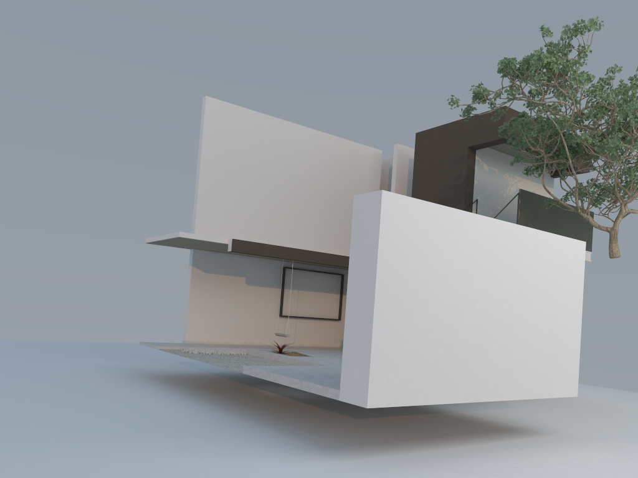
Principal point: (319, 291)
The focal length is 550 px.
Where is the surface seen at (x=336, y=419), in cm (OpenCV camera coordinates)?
(26, 198, 849)

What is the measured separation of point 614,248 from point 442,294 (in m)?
5.22

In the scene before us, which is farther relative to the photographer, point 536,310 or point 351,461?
point 536,310

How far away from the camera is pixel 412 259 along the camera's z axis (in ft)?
20.5

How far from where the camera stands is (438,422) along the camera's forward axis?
8.87 meters

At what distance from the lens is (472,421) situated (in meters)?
9.21

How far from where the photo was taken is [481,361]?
275 inches

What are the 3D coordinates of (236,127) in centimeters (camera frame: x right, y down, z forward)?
(-200, -396, 1335)

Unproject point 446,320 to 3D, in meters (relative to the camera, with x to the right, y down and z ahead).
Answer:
(1.52, 0.35, 6.58)

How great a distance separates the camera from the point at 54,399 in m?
8.44

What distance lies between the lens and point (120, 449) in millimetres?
5897

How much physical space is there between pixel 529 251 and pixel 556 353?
5.26ft

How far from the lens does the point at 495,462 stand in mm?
6518

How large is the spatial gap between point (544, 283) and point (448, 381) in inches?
91.5

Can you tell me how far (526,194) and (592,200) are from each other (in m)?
2.48

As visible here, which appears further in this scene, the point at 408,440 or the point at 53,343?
the point at 53,343

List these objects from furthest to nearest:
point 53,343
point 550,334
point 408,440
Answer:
point 53,343 > point 550,334 > point 408,440

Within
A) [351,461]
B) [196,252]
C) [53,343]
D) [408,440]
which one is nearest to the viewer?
[351,461]

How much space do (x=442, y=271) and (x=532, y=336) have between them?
6.66 ft

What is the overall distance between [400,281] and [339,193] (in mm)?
9460

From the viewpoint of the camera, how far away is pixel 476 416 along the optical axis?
31.9ft

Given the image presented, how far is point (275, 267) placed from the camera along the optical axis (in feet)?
46.1

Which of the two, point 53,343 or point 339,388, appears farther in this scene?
point 53,343
